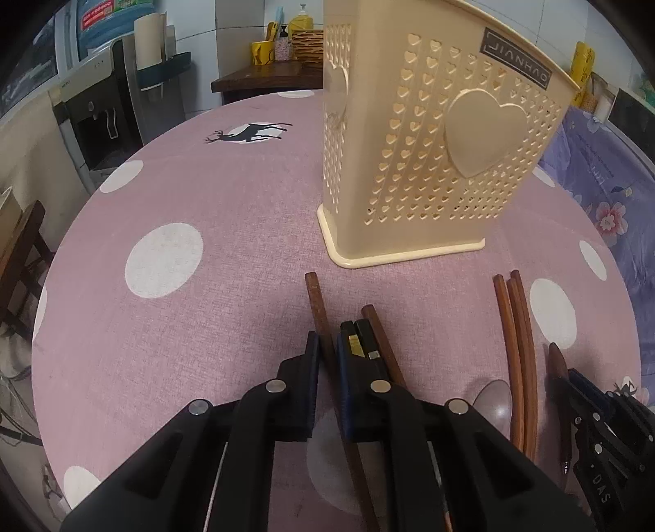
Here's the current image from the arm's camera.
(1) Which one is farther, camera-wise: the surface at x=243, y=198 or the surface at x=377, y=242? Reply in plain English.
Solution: Between the surface at x=377, y=242 and the surface at x=243, y=198, the one that lies farther from the camera is the surface at x=243, y=198.
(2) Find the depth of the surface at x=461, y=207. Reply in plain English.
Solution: Seen from the camera, the surface at x=461, y=207 lies at a depth of 13 cm.
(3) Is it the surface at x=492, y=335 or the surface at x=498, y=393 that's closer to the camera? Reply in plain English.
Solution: When the surface at x=492, y=335 and the surface at x=498, y=393 are compared by distance to the camera, the closer is the surface at x=498, y=393.
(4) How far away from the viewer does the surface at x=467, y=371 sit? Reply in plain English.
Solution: The camera is separated from the surface at x=467, y=371 by 12 cm.
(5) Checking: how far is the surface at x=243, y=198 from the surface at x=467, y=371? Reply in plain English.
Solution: The distance of the surface at x=243, y=198 from the surface at x=467, y=371 is about 21 cm.
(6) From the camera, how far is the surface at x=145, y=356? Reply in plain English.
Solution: The surface at x=145, y=356 is at a depth of 11 cm.
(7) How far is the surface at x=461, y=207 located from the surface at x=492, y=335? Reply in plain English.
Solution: The distance of the surface at x=461, y=207 from the surface at x=492, y=335 is about 9 cm.
